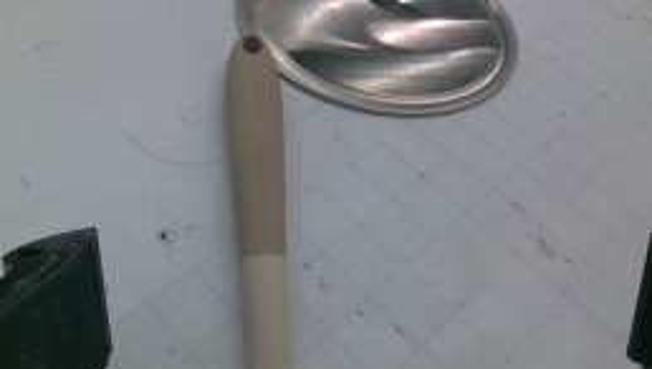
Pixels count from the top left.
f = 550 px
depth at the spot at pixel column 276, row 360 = 16.6 centimetres.
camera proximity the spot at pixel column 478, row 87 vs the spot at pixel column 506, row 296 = The spot at pixel column 506, row 296.
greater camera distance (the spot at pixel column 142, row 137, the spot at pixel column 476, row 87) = The spot at pixel column 476, row 87.
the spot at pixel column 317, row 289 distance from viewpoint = 18.6 centimetres.
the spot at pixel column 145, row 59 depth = 24.9 centimetres.
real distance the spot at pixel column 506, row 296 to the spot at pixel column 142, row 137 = 15.2 centimetres.
